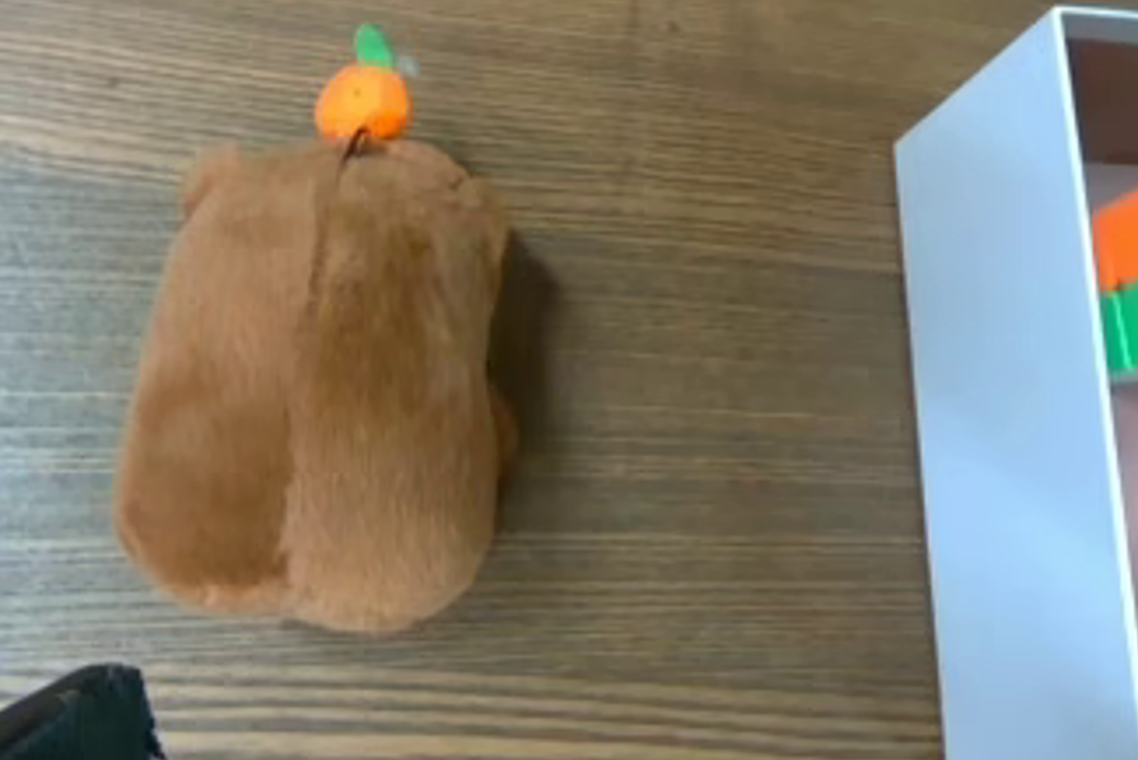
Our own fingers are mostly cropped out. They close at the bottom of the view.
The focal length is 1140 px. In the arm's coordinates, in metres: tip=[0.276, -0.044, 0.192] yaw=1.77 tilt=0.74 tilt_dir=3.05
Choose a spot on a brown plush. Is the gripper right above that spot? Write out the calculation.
Brown plush: at (316, 457)
Where the gripper would land: (491, 647)
Offset right in the image: about -0.041 m
Offset up in the image: about 0.037 m
Image right, in the arm's axes = (cos(yaw), sin(yaw)) = (cos(1.77), sin(1.77)) = (-0.198, 0.980)
Image up, in the arm's axes = (-sin(yaw), cos(yaw)) = (-0.980, -0.198)
Move = offset right * image right + offset up * image up = -0.041 * (-0.198, 0.980) + 0.037 * (-0.980, -0.198) = (-0.028, -0.048) m
Goal = tip + move = (0.276, -0.044) + (-0.028, -0.048) = (0.248, -0.092) m
Length of the move = sqrt((-0.028)^2 + (-0.048)^2) = 0.056 m
Lined up (within 0.02 m)? 0.056 >= 0.02, so no
